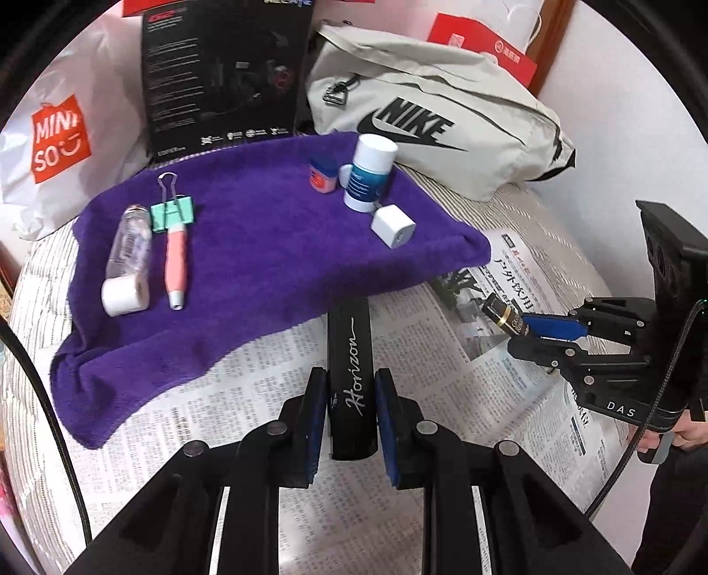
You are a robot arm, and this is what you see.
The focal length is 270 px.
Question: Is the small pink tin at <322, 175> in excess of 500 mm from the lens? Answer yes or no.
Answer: No

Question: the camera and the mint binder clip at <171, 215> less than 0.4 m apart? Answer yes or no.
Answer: Yes

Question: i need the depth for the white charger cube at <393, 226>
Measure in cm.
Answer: Approximately 22.5 cm

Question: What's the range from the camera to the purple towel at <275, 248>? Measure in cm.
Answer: Approximately 21.8 cm

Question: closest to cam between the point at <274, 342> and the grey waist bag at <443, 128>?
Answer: The point at <274, 342>

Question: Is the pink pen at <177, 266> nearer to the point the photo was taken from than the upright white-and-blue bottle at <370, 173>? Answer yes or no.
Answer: Yes

